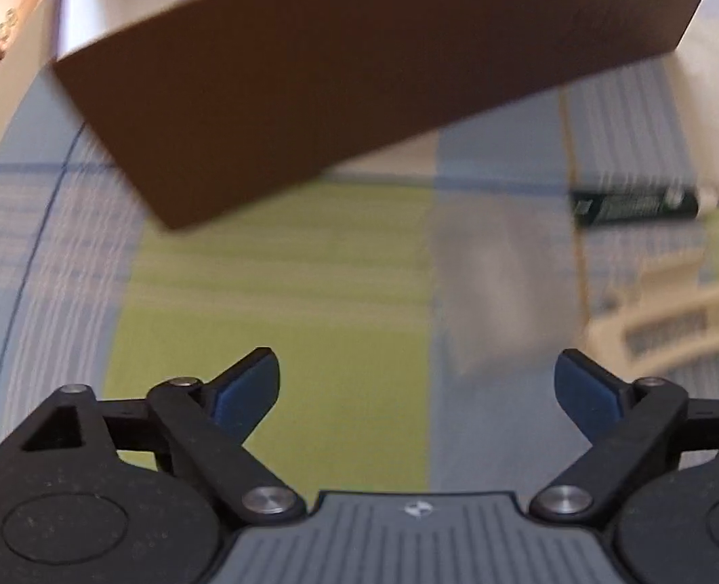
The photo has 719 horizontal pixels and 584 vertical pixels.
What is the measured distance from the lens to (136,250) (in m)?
0.240

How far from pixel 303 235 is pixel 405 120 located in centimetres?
7.4

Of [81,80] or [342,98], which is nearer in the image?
[81,80]

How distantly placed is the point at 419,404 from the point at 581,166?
5.80 inches

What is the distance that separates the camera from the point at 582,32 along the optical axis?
0.216 meters

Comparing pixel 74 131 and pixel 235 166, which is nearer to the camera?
pixel 235 166

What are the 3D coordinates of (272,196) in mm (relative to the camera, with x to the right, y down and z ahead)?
(-44, -47, 247)

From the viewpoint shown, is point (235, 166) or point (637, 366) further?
point (235, 166)

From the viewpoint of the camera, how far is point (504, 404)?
0.658ft

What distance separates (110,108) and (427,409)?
6.58 inches

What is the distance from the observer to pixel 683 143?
0.788 feet

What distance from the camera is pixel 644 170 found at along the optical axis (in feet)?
0.774

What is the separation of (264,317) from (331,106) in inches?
3.79

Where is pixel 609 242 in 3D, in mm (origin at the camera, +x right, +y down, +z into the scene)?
(122, -22, 225)

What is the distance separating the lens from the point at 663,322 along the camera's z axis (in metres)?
0.184

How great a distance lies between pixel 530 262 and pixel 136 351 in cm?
18.8

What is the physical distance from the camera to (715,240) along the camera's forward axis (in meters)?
0.219

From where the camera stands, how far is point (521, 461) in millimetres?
191

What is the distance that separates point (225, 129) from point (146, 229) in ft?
0.281

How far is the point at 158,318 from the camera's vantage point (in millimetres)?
226

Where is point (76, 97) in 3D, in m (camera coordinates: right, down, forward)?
(-0.098, -0.062, 0.143)

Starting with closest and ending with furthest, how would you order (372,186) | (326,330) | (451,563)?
1. (451,563)
2. (326,330)
3. (372,186)

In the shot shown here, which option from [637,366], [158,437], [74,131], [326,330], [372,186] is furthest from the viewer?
[74,131]
